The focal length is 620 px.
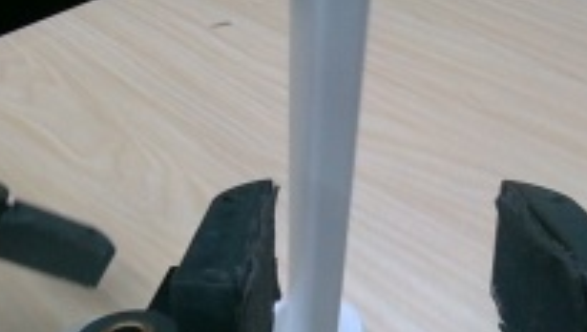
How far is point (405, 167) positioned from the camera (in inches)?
12.98

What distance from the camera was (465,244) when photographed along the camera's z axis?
28.6 cm

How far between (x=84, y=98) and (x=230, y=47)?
10.4 cm

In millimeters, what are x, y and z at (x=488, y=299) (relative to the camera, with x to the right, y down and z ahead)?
(84, 57, 261)

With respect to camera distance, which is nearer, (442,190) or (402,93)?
(442,190)

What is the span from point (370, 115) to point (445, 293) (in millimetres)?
135

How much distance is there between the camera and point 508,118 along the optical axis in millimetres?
357

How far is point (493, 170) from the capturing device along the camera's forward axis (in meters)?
0.325

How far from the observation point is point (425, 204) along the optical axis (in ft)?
1.008

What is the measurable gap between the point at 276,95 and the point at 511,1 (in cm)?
21.3

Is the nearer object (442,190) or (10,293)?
(10,293)

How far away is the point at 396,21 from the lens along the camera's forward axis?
17.93 inches

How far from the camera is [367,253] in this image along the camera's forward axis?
11.23 inches

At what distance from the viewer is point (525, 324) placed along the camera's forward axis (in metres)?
0.087

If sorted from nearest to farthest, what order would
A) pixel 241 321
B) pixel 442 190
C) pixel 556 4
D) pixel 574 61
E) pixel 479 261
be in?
pixel 241 321
pixel 479 261
pixel 442 190
pixel 574 61
pixel 556 4

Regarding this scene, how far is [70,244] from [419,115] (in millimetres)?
214

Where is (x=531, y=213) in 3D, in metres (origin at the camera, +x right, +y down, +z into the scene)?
(0.035, 0.007, 0.089)

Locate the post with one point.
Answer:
[327,133]
